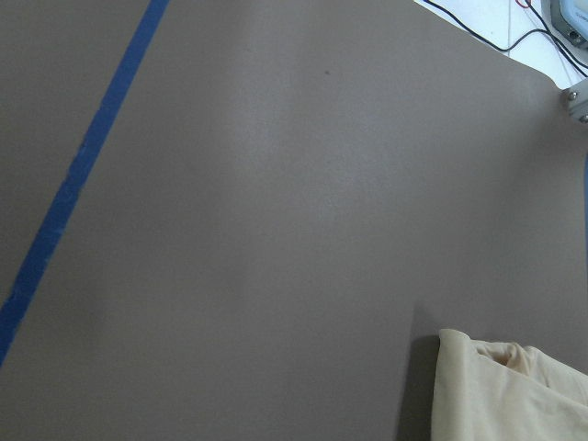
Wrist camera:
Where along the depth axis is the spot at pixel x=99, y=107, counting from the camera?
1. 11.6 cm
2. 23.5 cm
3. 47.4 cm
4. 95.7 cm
2. 23.5 cm
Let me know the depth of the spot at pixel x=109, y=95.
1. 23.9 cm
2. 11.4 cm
1. 23.9 cm
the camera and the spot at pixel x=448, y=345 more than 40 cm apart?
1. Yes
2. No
2. No
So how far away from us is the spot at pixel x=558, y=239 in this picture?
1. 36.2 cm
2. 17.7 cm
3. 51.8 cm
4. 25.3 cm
1. 36.2 cm
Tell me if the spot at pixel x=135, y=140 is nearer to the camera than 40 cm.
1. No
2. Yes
2. Yes
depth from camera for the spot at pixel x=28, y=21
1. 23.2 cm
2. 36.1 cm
1. 23.2 cm
